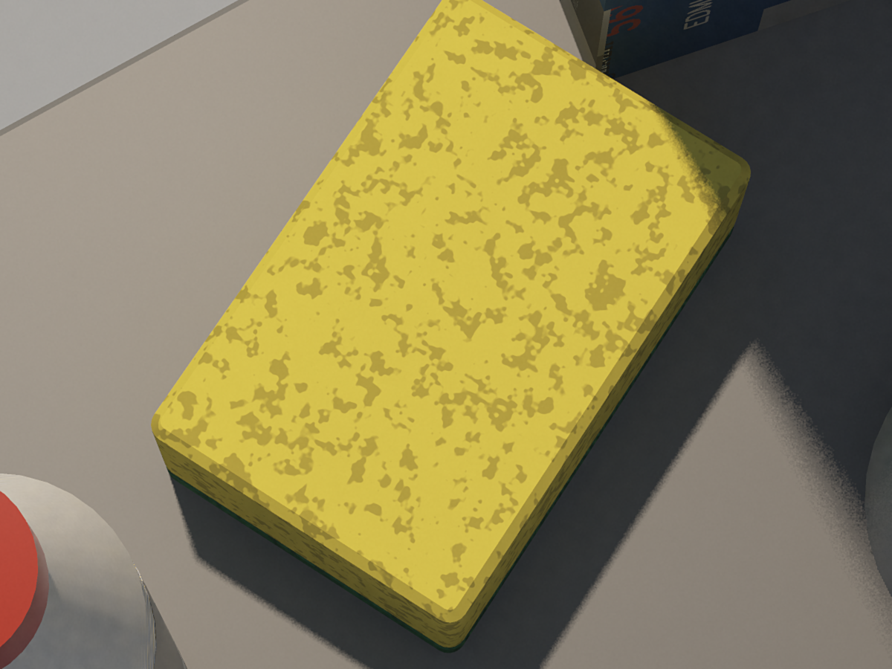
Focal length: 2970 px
Q: Estimate the distance between the camera and the spot at (564, 189). In inches, please.
A: 23.0 in
Q: Quick one: how much further out is the spot at (476, 302) than the spot at (57, 595) (inches)?
A: 4.8 in
Q: Length of the straight line joining the sponge near (451, 319) and the spot at (700, 275) (inches)?
A: 2.4 in
Q: If I drew a straight line from the spot at (434, 279) to the spot at (476, 302), how long would it be (inches)?
A: 0.4 in
Q: At what distance from the camera does the spot at (699, 35) appear (inches)?
A: 24.5 in
Q: Estimate, in the real 3D scene, the distance from the spot at (699, 35) to the spot at (57, 595). In inches, please.
A: 8.9 in
Q: distance camera the sponge near (451, 319)
In inches, please.
A: 22.7 in
